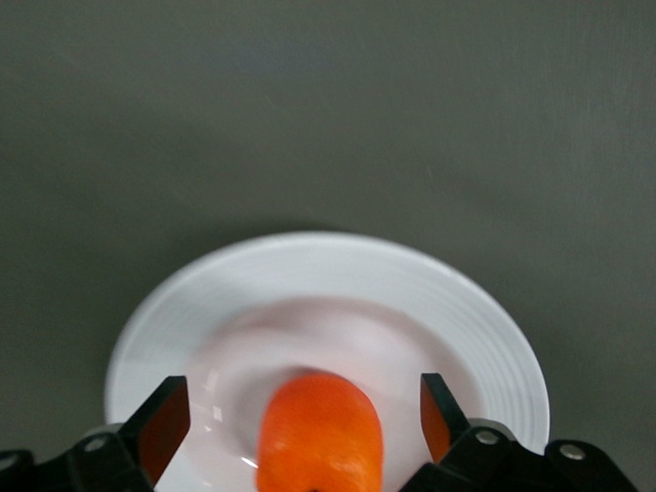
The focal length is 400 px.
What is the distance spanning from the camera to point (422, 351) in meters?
0.199

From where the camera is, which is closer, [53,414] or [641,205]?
[641,205]

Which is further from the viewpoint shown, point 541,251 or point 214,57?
point 541,251

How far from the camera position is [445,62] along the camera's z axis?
173 millimetres

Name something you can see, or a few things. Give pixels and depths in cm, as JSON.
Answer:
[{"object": "white plate", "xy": [338, 277], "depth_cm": 17.7}, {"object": "orange", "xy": [319, 431], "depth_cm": 16.6}]

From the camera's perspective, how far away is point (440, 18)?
16.8 centimetres

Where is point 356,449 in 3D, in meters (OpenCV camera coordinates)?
(0.010, 0.082, 0.164)

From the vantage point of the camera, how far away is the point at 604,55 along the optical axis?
0.170 meters

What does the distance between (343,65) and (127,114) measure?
0.104 meters

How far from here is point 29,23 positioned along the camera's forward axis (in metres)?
0.175

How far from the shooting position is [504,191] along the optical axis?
0.624ft

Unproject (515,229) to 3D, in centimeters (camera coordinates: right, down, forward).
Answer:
(9.1, -1.1, 19.6)

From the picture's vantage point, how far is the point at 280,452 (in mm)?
164

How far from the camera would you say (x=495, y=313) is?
17.3 centimetres

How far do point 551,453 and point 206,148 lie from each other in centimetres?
17.7

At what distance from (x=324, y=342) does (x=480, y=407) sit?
0.085 m

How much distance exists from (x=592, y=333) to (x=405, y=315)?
4.34 inches
